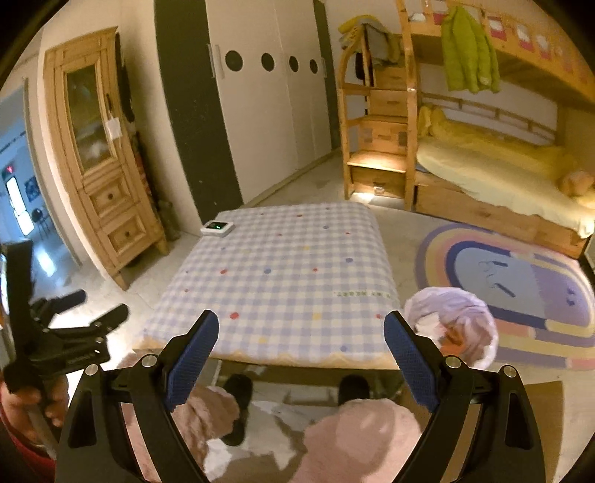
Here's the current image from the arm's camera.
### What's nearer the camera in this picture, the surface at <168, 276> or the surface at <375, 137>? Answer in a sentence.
Between the surface at <375, 137> and the surface at <168, 276>, the nearer to the camera turns out to be the surface at <168, 276>.

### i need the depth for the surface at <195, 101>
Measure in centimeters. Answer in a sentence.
The z-distance from the camera to the surface at <195, 101> is 98.5 cm.

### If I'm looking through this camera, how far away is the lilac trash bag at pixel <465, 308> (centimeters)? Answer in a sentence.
As far as I can tell, the lilac trash bag at pixel <465, 308> is 50.1 cm from the camera.

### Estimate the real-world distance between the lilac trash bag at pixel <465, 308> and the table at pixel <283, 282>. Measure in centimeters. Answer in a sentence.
Taking depth into account, the lilac trash bag at pixel <465, 308> and the table at pixel <283, 282> are 50.5 cm apart.

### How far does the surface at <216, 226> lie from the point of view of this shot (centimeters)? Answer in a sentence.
The estimated depth of the surface at <216, 226> from the camera is 59.7 cm.

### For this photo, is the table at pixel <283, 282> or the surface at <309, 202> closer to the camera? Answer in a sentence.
Between the surface at <309, 202> and the table at pixel <283, 282>, the nearer to the camera turns out to be the table at pixel <283, 282>.

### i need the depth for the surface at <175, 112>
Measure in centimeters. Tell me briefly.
The scene depth at the surface at <175, 112> is 91.5 cm.

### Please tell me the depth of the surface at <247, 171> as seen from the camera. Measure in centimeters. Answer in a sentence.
In this image, the depth of the surface at <247, 171> is roughly 152.5 cm.

